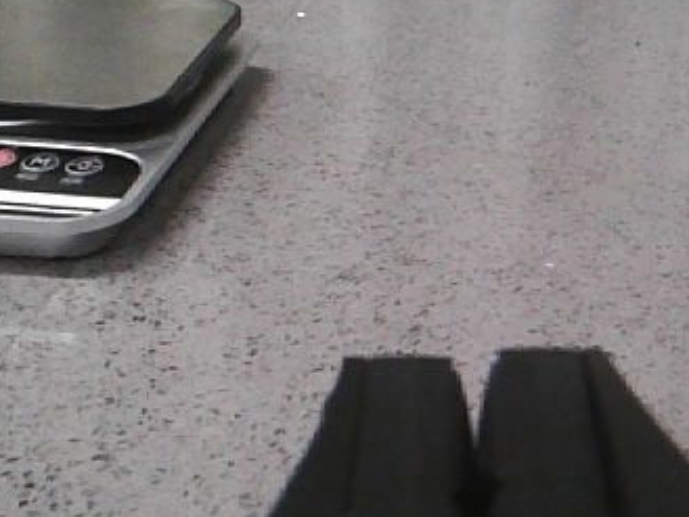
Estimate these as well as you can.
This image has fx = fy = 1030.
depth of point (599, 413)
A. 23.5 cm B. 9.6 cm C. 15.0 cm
B. 9.6 cm
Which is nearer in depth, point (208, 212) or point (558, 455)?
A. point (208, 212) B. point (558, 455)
B. point (558, 455)
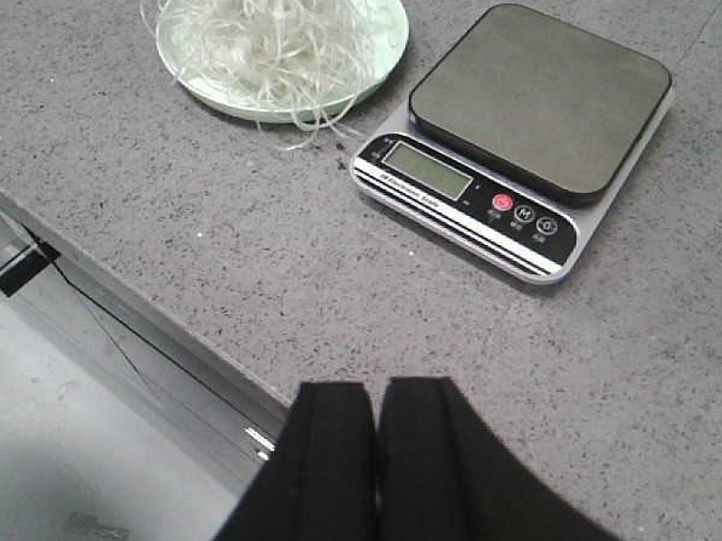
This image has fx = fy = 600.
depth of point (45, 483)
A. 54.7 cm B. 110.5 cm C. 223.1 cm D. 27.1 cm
B. 110.5 cm
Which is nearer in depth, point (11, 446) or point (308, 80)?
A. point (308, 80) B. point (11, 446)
A. point (308, 80)
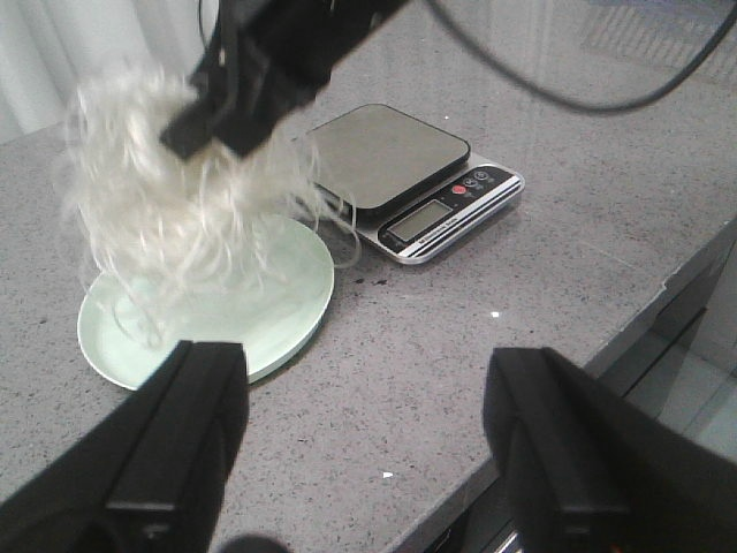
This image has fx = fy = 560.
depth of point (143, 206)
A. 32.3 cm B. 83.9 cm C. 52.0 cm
A. 32.3 cm
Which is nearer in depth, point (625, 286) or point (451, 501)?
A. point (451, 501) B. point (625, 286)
A. point (451, 501)
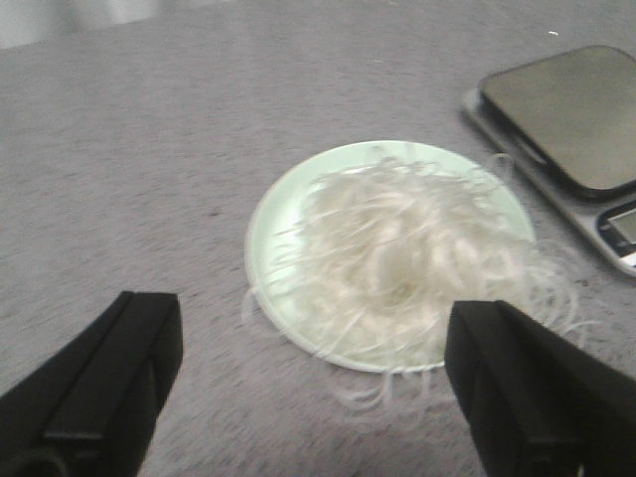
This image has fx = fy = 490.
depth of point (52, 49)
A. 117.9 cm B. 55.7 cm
B. 55.7 cm
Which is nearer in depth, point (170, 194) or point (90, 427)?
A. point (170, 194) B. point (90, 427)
B. point (90, 427)
